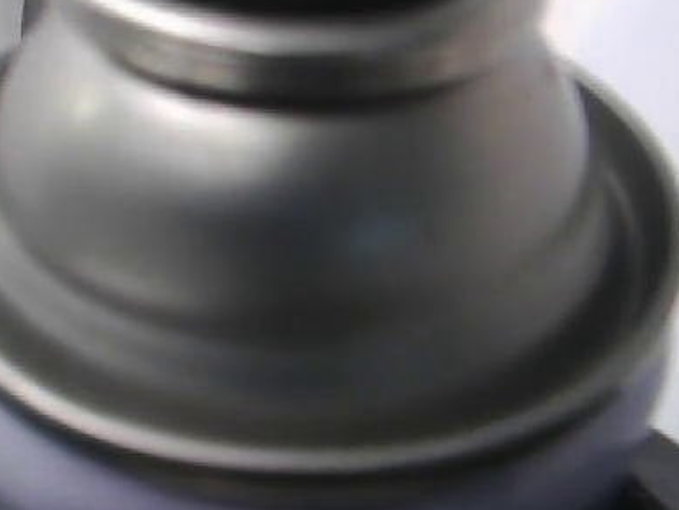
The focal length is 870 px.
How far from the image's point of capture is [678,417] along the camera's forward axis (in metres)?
0.200

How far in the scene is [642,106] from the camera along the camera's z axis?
0.722ft

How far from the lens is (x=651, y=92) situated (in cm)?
21.9

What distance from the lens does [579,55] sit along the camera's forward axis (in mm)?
235

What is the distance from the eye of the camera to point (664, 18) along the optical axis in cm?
22.1

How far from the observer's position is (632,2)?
0.748 feet

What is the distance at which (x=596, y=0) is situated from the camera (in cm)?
23.6

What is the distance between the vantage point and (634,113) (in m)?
0.220
